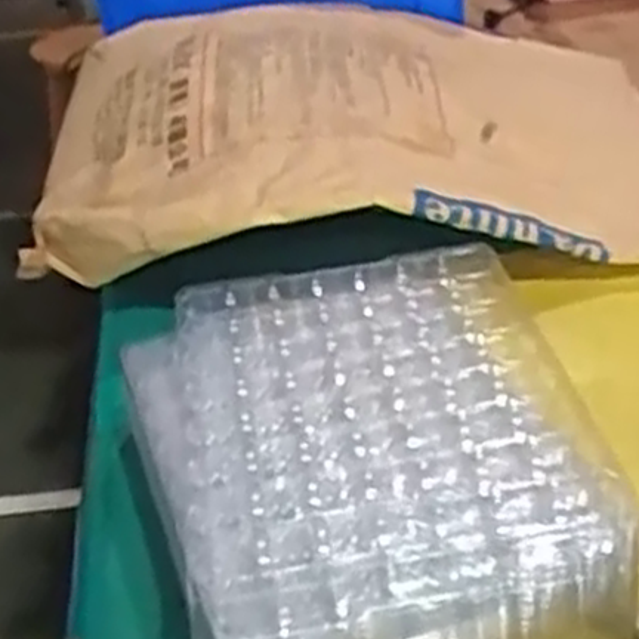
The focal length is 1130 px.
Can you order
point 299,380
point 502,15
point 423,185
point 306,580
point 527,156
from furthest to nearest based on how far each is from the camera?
point 502,15
point 527,156
point 423,185
point 299,380
point 306,580

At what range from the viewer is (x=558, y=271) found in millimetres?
1025

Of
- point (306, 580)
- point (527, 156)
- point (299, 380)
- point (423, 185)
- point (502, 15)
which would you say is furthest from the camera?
point (502, 15)

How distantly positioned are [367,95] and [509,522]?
58.8 centimetres

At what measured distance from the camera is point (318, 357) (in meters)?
0.83

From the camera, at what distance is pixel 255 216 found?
37.11 inches

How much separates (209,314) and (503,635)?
1.144 ft

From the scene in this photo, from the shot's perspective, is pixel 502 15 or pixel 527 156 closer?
pixel 527 156

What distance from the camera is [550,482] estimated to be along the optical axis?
0.67 metres

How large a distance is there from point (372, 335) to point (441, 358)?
0.207 ft

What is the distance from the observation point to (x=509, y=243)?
3.311 feet

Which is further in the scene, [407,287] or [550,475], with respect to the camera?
[407,287]

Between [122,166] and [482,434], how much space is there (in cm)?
53.1

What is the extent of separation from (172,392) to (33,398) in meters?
1.56

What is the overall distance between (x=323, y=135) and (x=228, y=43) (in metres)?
0.27

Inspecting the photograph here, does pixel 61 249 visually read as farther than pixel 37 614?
No

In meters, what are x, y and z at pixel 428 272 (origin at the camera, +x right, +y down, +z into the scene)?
(0.086, -0.037, 0.892)

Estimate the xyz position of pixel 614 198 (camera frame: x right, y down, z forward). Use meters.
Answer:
(0.291, -0.119, 1.099)

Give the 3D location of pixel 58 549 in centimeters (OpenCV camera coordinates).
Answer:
(-43.0, 37.9, 187.4)

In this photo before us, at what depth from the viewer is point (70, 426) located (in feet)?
7.34

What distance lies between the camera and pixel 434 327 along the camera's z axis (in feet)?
2.75

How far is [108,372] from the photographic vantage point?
99.5cm

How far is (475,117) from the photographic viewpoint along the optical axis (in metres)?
1.17
